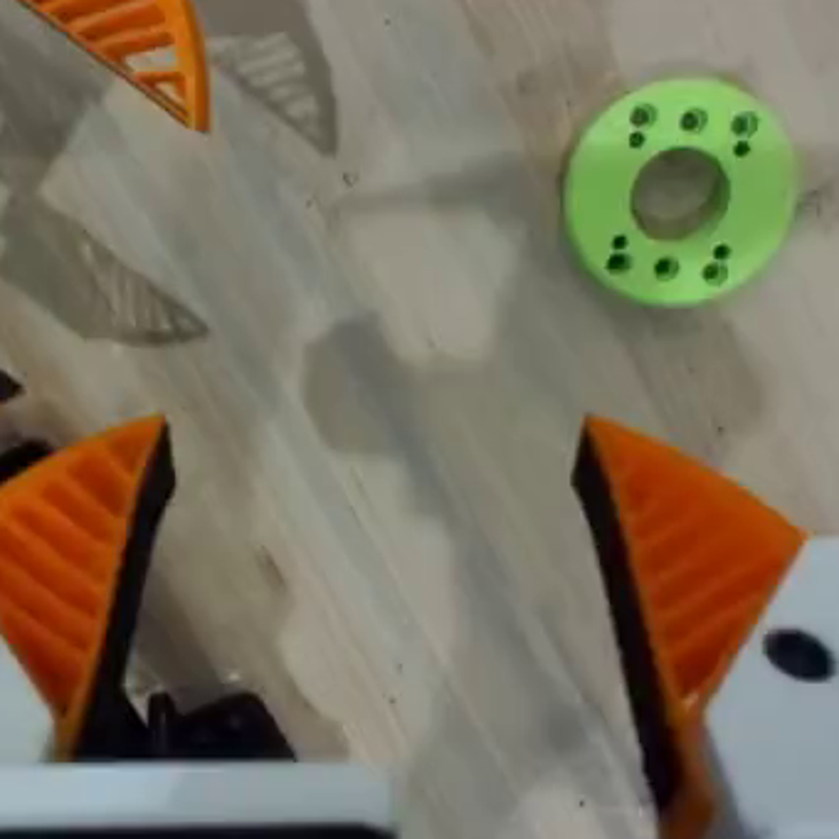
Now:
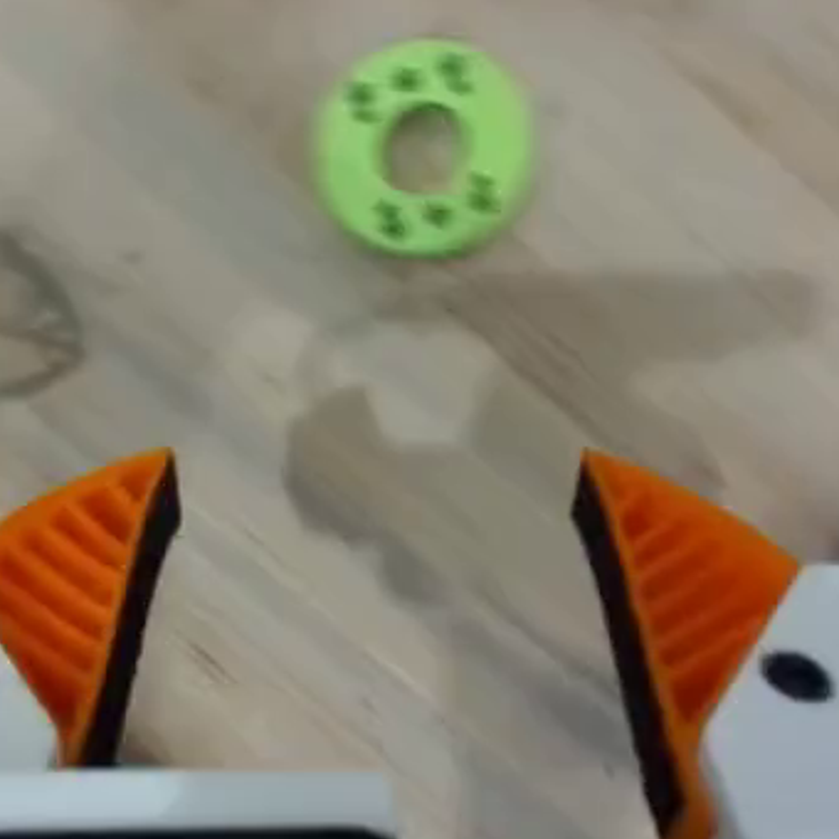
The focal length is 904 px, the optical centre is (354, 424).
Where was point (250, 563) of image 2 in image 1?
[343, 508]
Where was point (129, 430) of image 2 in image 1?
[279, 346]
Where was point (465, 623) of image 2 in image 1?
[516, 631]
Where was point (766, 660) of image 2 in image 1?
on the gripper
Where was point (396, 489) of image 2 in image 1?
[506, 494]
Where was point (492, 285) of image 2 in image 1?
[680, 346]
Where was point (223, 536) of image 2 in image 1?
[328, 475]
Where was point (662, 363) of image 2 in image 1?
[803, 478]
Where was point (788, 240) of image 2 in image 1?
out of view
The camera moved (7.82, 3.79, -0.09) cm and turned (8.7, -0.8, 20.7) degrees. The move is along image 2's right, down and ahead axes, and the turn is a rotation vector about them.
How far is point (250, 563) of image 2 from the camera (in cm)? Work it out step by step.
Match in image 1: (343, 508)
Lens distortion: small
Corrected for the turn = (343, 508) rotated by (-8.7, 0.8, -20.7) degrees = (411, 643)
Shift in x = 411 - 250 = 161 px
Pixels from centre = 411 - 354 = 57 px
Depth = (focal length * move right - pixels from centre * move ahead) / shift = (904 * 7.82 - 57 * (-0.09)) / 161 = (7069.28 - (-5.13)) / 161 = 7074.41 / 161 = 43.9 cm
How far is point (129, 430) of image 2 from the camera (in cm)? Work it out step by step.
Match in image 1: (279, 346)
Lens distortion: small
Corrected for the turn = (279, 346) rotated by (-8.7, 0.8, -20.7) degrees = (293, 510)
Shift in x = 293 - 129 = 164 px
Pixels from centre = 293 - 354 = -61 px
Depth = (focal length * move right - pixels from centre * move ahead) / shift = (904 * 7.82 - (-61) * (-0.09)) / 164 = (7069.28 - 5.49) / 164 = 7063.79 / 164 = 43.1 cm
